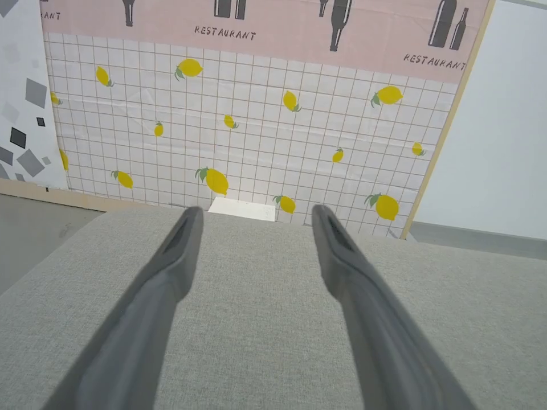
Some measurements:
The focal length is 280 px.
Which is closer: the spot at pixel (x=210, y=258), the spot at pixel (x=367, y=216)?
(A) the spot at pixel (x=367, y=216) (B) the spot at pixel (x=210, y=258)
-> B
Quick one: depth of the spot at pixel (x=270, y=139)?
(A) 5901 mm (B) 1662 mm (C) 882 mm (D) 3132 mm
-> C
ok so the spot at pixel (x=518, y=188) and the spot at pixel (x=225, y=140), which one is further away from the camera in this shot
(A) the spot at pixel (x=225, y=140) (B) the spot at pixel (x=518, y=188)
-> B
